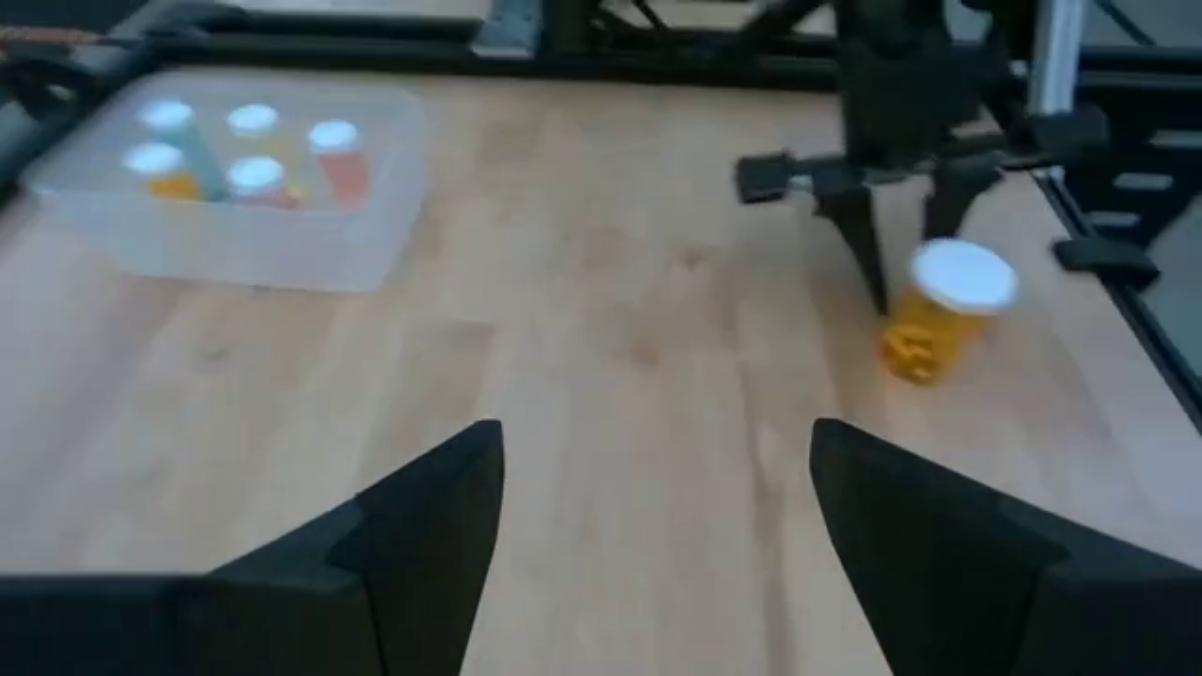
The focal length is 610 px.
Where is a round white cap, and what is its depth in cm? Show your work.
Location: (252, 121)
Edge pixels: (228, 120), (277, 120)
Apparent size = 277 - 228 = 49 px
Actual size ≈ 2.9 cm
Distance = focal length * actual size / apparent size = 610 * 2.9 / 49 = 36.1 cm
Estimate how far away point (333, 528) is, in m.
0.068
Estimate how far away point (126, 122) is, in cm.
36.9
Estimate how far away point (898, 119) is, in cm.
31.3
